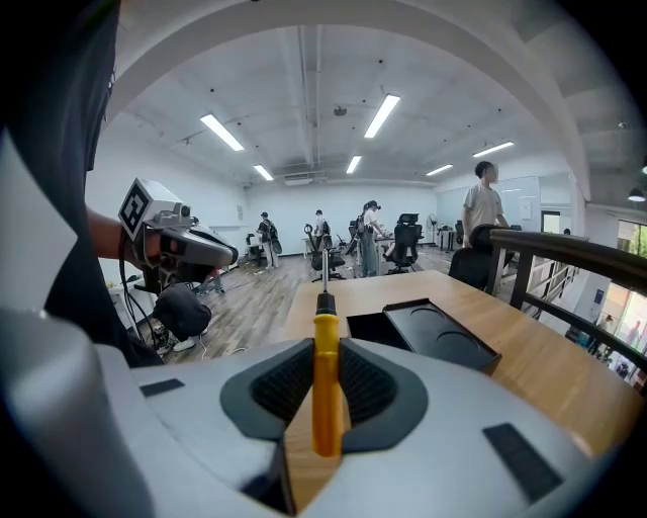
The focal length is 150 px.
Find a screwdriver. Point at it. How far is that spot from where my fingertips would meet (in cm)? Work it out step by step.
Where the fingertips would meet: at (316, 334), depth ≈ 10.7 cm
Screwdriver: at (327, 390), depth ≈ 9.0 cm
Forward = object depth - fingertip depth = 9.0 - 10.7 = -1.7 cm
Right of the fingertips ≈ 0.8 cm
Down from the fingertips ≈ 3.7 cm
Total distance = √(forward² + right² + down²) = √((-1.7)² + 0.8² + 3.7²) = 4.1 cm
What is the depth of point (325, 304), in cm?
12.7
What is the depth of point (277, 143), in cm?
323.8
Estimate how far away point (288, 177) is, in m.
4.885
